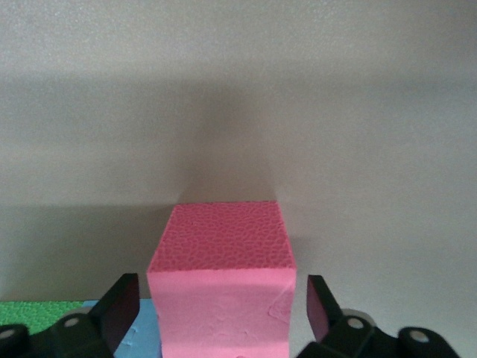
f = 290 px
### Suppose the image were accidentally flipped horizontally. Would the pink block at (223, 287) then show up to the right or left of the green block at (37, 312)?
left

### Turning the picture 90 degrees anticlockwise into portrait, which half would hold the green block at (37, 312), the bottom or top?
bottom

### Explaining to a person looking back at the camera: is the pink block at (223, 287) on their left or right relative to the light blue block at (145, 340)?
left

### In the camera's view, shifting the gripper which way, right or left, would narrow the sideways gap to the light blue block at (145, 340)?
left

